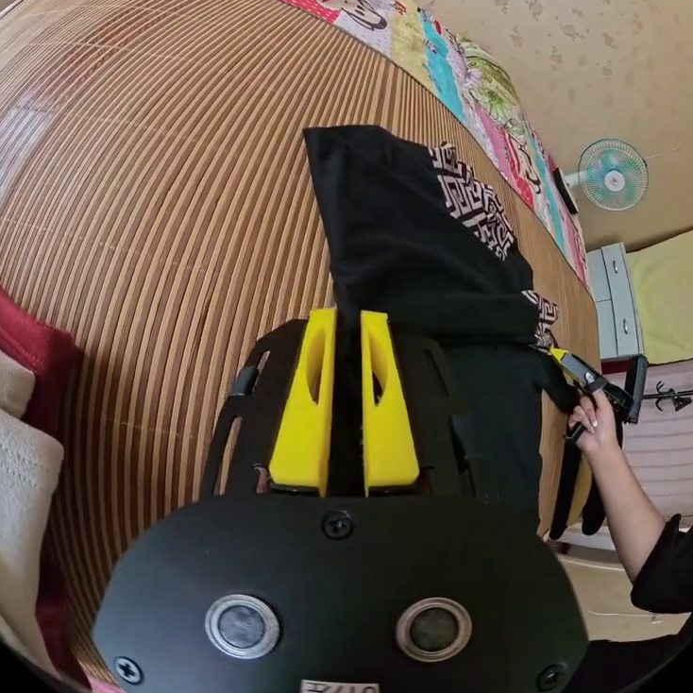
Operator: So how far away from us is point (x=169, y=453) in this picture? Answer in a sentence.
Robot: Seen from the camera, point (x=169, y=453) lies at a depth of 12.1 cm.
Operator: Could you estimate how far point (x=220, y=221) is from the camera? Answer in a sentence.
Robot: The camera is separated from point (x=220, y=221) by 14.1 cm.
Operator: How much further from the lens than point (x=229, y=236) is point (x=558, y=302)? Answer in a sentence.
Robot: Along the optical axis, point (x=558, y=302) is offset behind point (x=229, y=236) by 37.7 cm.
